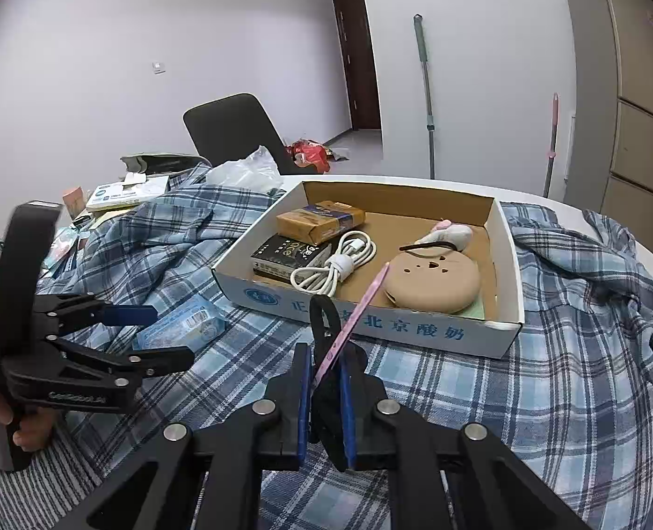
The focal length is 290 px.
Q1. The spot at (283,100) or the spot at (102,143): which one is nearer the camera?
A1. Closer: the spot at (102,143)

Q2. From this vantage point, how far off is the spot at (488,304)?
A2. I'd estimate 8.4 inches.

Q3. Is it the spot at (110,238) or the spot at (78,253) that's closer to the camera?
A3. The spot at (110,238) is closest.

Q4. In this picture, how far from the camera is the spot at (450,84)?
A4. Maybe 39.7 inches.

